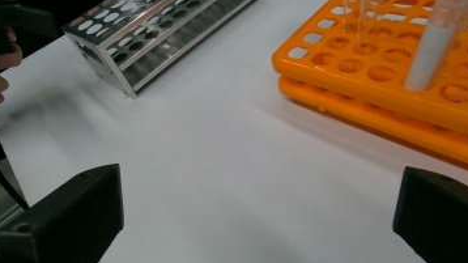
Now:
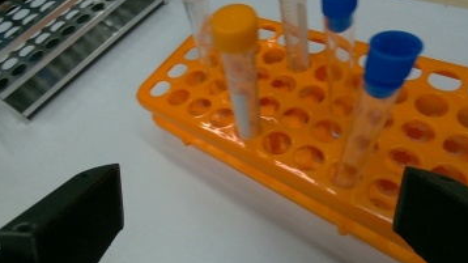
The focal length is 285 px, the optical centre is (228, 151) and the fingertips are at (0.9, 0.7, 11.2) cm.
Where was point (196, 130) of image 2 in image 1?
[346, 87]
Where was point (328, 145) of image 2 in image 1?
out of view
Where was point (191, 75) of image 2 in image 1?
[331, 39]
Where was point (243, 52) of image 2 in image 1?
out of view
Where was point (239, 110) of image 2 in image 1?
[432, 48]
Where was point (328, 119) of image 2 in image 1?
out of view
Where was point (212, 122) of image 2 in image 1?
[369, 78]
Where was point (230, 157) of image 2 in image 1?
[384, 120]
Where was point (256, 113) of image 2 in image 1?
[445, 56]
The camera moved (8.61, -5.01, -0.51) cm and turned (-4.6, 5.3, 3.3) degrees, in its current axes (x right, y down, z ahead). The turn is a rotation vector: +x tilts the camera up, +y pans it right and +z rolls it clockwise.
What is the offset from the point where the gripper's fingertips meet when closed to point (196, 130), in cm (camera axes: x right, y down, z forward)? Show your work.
Same point in image 1: (346, 87)
Lens distortion: small
Corrected for the turn = (346, 87) rotated by (4.6, -5.3, -3.3) degrees = (314, 59)
Disparity in x = 314 − 196 = 118 px
Pixels from centre = 314 − 228 = 86 px
Depth = (focal length × move right − pixels from centre × move ahead) ÷ disparity = (285 × 8.61 − 86 × (-0.51)) ÷ 118 = (2453.85 − (-43.86)) ÷ 118 = 2497.71 ÷ 118 = 21.2 cm
Right of the camera = (x − centre x) × depth ÷ focal length = (196 − 228) × 21.2 ÷ 285 = -2.4 cm
Down from the camera = (y − centre y) × depth ÷ focal length = (130 − 151) × 21.2 ÷ 285 = -1.6 cm
From the fingertips = (right, down, depth) − fingertips = (-2.4, -1.6, 21.2) − (0.9, 0.7, 11.2) = (-3.3, -2.3, 10.0) cm
Between the fingers? no
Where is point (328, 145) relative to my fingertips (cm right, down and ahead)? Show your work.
Same point in image 1: out of view, so can't triangulate
Depth ≈ 17.0 cm
Right of the camera = (x − centre x) × depth ÷ focal length = (328 − 228) × 17.0 ÷ 285 = 6.0 cm
Down from the camera = (y − centre y) × depth ÷ focal length = (145 − 151) × 17.0 ÷ 285 = -0.4 cm
From the fingertips = (right, down, depth) − fingertips = (6.0, -0.4, 17.0) − (0.9, 0.7, 11.2) = (5.1, -1.1, 5.8) cm
Between the fingers? no
